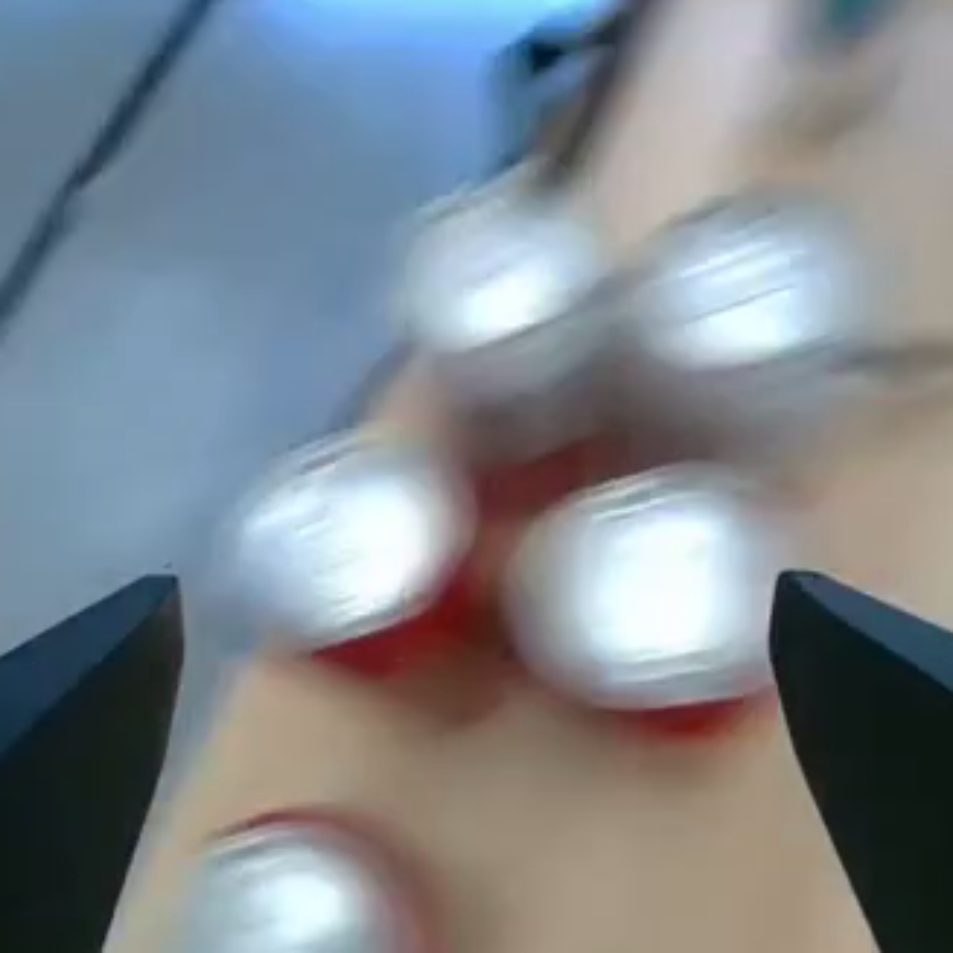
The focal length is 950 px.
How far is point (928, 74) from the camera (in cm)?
56.3
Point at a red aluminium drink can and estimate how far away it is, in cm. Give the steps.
Location: (354, 517)
Edges: (228, 563), (466, 549)
Apparent span = √((466 − 228)² + (563 − 549)²) = 238 px
Real span ≈ 5.7 cm
Distance = focal length × real span ÷ apparent span = 950 × 5.7 ÷ 238 = 22.8 cm
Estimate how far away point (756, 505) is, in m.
0.207
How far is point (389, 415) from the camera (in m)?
0.526
